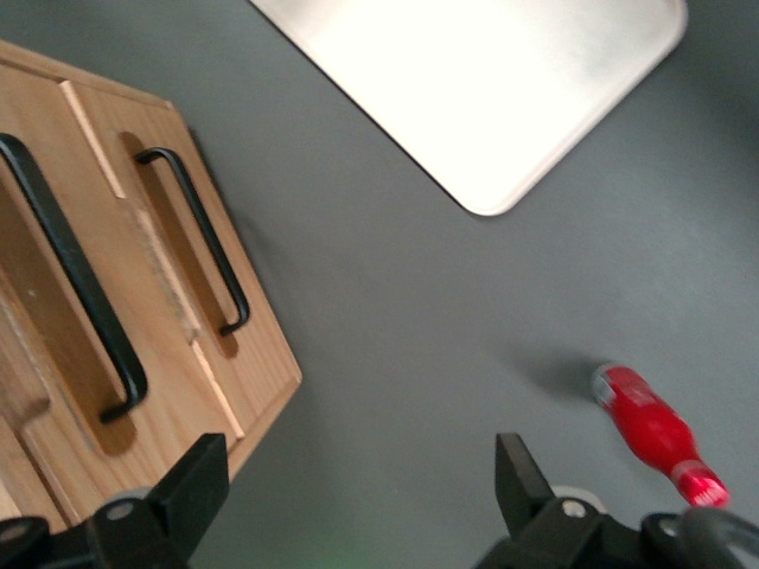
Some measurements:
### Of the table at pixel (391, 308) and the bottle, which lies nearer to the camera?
Pretty sure it's the bottle.

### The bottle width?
5.0 cm or so.

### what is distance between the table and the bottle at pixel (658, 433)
Best guess: 27.9 cm.

